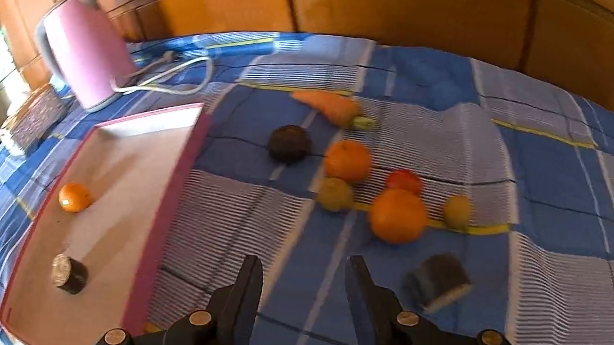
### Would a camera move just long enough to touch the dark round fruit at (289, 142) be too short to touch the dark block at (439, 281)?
No

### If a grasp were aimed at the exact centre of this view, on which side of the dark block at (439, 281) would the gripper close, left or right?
Left

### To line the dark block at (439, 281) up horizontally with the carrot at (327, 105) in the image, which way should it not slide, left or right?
Right

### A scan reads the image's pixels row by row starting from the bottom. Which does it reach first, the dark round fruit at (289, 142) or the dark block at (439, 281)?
The dark block

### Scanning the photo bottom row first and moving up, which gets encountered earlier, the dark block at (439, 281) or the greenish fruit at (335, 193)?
The dark block

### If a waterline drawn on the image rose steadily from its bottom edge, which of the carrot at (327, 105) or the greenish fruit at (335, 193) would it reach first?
The greenish fruit

